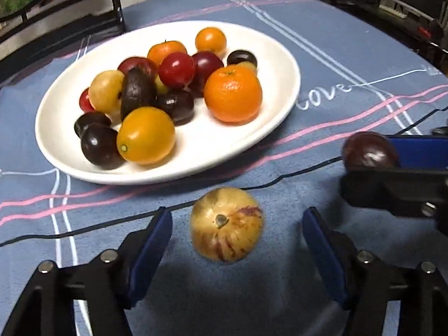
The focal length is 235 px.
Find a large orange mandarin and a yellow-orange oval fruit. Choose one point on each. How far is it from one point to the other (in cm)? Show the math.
Large orange mandarin: at (233, 94), depth ≈ 16.3 cm
Yellow-orange oval fruit: at (146, 134), depth ≈ 13.5 cm
Gap across the image ≈ 6.1 cm
Depth gap = 16.3 − 13.5 = 2.8 cm
Straight-line distance = √(gap across the image² + depth gap²) = √(6.1² + 2.8²) = 6.7 cm
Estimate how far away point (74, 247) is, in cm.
11.8
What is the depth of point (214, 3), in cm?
39.2
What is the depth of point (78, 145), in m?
0.168
